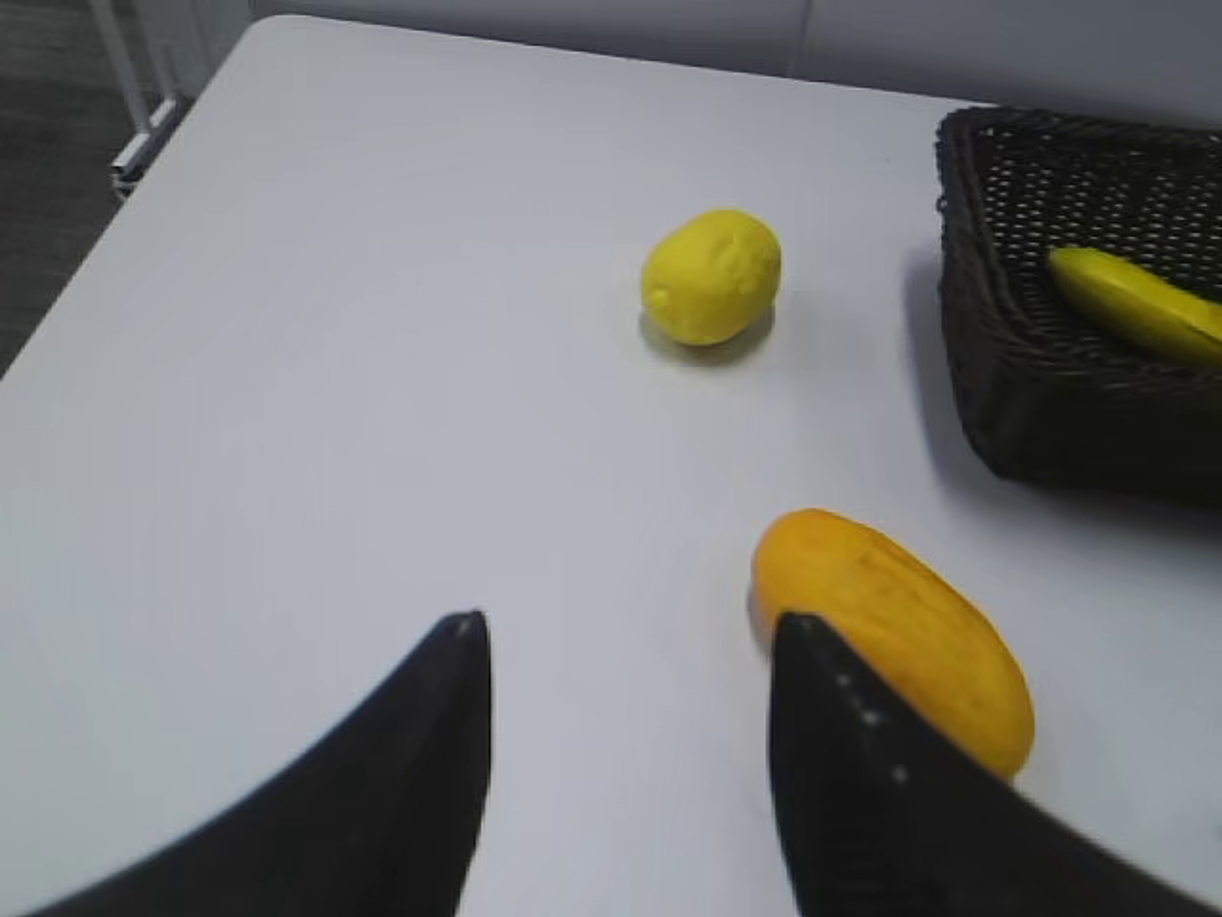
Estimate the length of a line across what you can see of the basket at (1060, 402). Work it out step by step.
Actual size ~ 19.0 cm
Opposite edges: (1078, 117), (1078, 490)
Apparent size = 490 - 117 = 373 px
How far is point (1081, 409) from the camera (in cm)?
37.8
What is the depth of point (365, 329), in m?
0.479
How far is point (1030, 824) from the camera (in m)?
0.074
